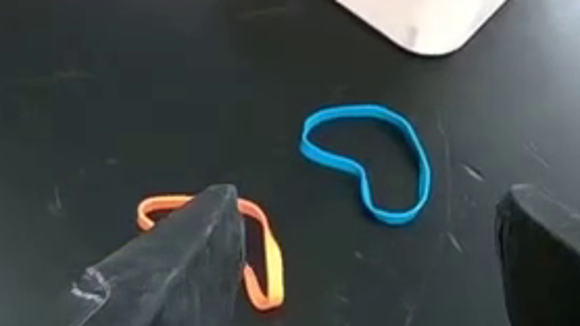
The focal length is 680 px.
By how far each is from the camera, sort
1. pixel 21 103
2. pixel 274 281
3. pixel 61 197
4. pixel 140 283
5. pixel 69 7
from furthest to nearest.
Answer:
pixel 69 7 → pixel 21 103 → pixel 61 197 → pixel 274 281 → pixel 140 283

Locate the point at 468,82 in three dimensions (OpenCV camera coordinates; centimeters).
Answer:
(8.9, -4.1, 33.5)

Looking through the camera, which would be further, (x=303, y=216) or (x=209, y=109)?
(x=209, y=109)

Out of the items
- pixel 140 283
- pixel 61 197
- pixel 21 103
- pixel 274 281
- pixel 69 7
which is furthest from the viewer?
pixel 69 7

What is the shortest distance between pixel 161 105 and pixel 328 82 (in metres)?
0.08

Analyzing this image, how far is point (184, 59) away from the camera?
0.34 m

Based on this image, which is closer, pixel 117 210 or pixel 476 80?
pixel 117 210

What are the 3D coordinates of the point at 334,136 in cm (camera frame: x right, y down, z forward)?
(2.1, -1.3, 31.8)

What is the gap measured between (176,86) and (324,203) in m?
0.09

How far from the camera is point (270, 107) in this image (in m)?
0.33

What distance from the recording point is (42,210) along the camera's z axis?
0.975ft

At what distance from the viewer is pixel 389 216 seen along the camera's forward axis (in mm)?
296

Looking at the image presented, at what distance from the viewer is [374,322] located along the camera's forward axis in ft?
0.92

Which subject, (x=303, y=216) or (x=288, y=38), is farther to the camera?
(x=288, y=38)

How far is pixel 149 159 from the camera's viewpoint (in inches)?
12.20

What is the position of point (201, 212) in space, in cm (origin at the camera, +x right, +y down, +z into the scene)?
(-1.2, 0.6, 9.4)

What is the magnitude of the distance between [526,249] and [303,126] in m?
0.23

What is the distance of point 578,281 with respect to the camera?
0.08 metres

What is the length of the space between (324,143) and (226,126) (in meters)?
0.05

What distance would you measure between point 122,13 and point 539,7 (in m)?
0.22

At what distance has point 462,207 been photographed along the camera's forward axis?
303 millimetres

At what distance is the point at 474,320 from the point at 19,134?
21.6 centimetres

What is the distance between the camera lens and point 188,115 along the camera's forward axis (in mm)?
321
